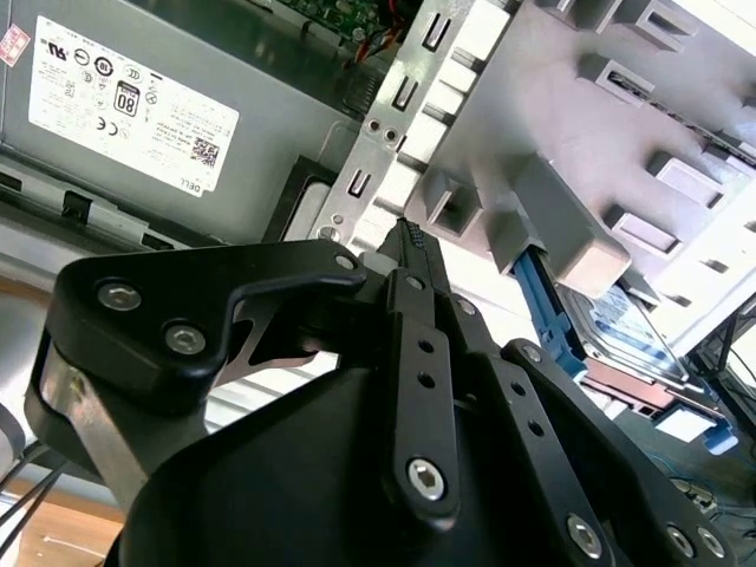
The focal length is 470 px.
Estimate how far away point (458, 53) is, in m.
0.314
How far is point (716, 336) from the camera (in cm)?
119.0
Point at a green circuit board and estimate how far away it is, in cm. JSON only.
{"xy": [356, 24], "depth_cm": 28.9}
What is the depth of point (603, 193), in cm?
34.9
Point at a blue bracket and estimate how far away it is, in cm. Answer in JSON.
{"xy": [552, 324], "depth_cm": 27.3}
